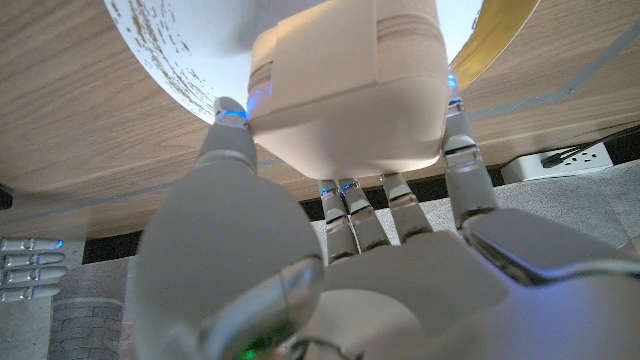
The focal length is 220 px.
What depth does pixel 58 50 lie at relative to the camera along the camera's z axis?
14.9cm

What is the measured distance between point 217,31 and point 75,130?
0.656 feet

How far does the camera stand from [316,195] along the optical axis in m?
0.542

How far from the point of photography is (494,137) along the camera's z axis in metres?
0.349

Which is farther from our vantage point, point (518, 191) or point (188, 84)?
point (518, 191)

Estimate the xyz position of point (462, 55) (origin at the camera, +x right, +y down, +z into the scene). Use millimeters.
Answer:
(114, -101, 179)

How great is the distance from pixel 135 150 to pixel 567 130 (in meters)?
0.628

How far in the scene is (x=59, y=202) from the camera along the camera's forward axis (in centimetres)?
40.2

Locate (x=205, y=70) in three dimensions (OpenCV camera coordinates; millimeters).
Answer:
(-89, -85, 170)

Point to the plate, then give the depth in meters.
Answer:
[164,55], 0.149 meters

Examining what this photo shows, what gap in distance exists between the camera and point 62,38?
142 mm

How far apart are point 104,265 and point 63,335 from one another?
0.588ft

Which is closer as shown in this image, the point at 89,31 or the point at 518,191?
the point at 89,31

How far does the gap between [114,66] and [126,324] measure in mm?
671

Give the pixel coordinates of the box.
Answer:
(344, 90)

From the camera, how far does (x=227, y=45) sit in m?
0.155

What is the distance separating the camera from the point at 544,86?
24.4 centimetres

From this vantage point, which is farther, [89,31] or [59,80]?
[59,80]

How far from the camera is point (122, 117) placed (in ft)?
0.704
